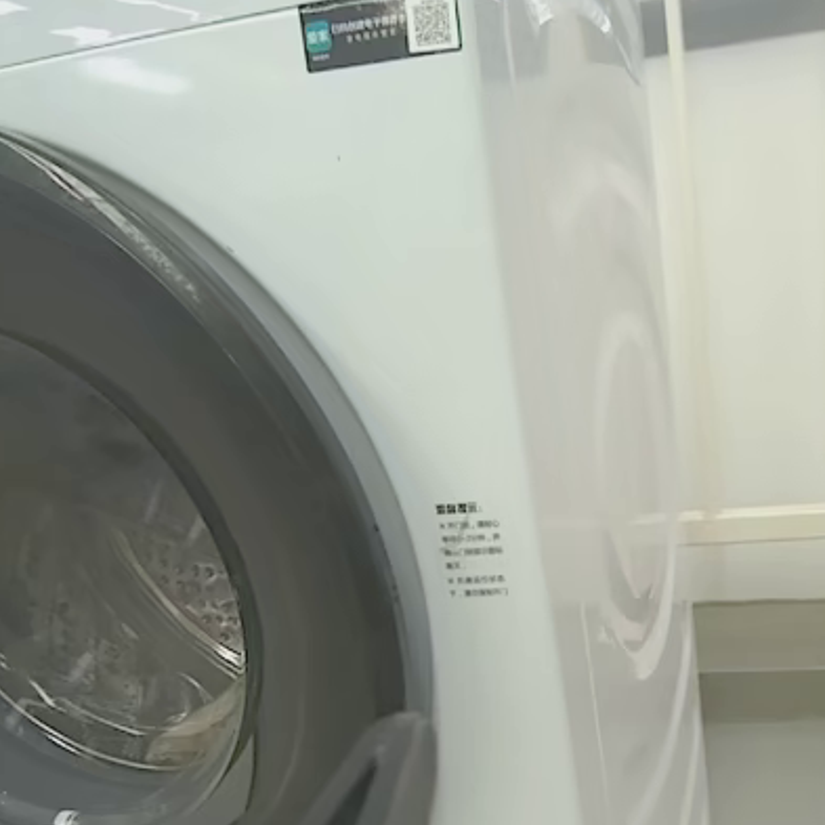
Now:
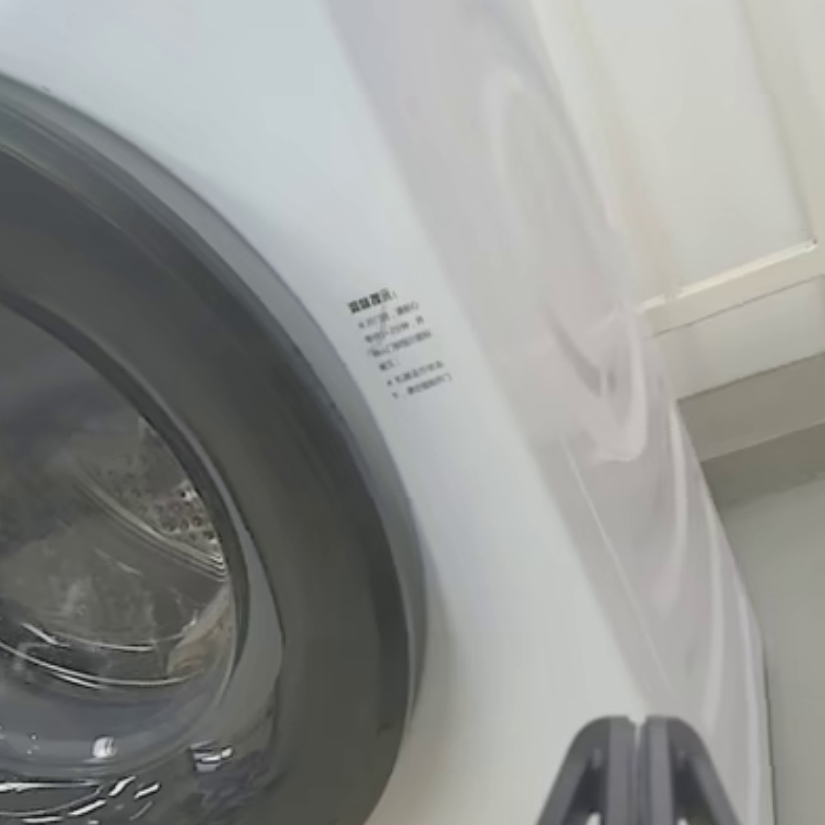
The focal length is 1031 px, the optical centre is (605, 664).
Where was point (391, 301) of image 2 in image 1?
[475, 513]
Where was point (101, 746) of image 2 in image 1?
[65, 818]
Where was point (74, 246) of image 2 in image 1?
[207, 386]
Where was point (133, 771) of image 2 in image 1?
out of view
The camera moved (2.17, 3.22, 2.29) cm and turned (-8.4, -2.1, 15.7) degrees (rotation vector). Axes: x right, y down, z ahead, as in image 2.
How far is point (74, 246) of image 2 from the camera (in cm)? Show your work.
Same point in image 1: (207, 386)
Lens distortion: small
Corrected for the turn = (207, 386) rotated by (8.4, 2.1, -15.7) degrees = (151, 343)
Disparity in y = 343 - 246 = 97 px
Pixels from centre = 343 - 664 = -321 px
Depth = (focal length × move down - pixels from centre × move ahead) / disparity = (1031 × 3.22 - (-321) × 2.29) / 97 = (3319.82 - (-735.09)) / 97 = 4054.91 / 97 = 41.8 cm
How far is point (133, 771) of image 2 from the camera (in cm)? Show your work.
Same point in image 1: out of view, so can't triangulate
Estimated depth ≈ 59.9 cm
